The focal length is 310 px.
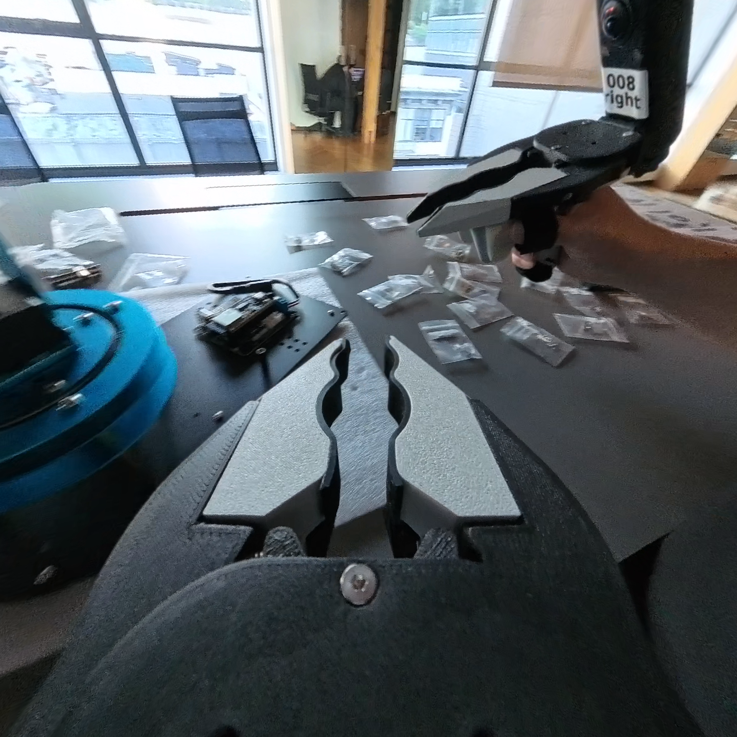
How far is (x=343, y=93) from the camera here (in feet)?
8.60

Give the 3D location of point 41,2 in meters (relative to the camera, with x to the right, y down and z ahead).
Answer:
(-2.161, -2.414, 2.042)

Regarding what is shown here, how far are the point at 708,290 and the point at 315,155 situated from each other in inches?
122.55

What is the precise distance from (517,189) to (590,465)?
0.646 ft

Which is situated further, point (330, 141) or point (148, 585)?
point (330, 141)

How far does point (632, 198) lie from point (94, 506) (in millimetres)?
986

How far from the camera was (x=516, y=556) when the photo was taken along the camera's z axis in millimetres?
57

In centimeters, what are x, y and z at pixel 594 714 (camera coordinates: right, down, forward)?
(2.8, 4.3, 3.8)

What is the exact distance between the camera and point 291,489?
0.07 m

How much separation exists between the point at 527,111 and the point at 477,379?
4959mm

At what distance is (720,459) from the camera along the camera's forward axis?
8.82 inches

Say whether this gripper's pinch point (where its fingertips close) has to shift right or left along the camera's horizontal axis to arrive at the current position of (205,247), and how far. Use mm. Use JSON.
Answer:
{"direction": "left", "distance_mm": 210}

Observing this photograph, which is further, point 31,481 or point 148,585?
point 31,481

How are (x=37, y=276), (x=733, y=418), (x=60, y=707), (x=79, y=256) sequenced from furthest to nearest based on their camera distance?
(x=79, y=256) > (x=37, y=276) > (x=733, y=418) > (x=60, y=707)

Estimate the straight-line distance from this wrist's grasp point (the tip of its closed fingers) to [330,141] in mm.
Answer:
3235

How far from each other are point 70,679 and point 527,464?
0.292 feet

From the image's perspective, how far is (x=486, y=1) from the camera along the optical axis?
2881mm

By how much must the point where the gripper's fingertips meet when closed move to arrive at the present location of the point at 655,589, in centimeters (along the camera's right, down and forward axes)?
(15.3, 13.2, 1.2)

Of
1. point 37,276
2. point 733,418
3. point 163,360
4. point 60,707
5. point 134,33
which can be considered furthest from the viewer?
point 134,33

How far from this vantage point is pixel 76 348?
0.487 feet

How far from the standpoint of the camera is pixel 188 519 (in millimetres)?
64

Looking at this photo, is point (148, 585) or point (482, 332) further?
point (482, 332)

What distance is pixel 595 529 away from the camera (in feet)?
0.20

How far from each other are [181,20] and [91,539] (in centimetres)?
366.1

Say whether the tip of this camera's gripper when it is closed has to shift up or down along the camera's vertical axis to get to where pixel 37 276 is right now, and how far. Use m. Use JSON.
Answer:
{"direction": "up", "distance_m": 0.082}

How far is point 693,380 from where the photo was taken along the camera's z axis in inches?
11.06

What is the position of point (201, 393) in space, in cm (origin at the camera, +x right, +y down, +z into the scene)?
(-12.1, 1.8, 22.3)
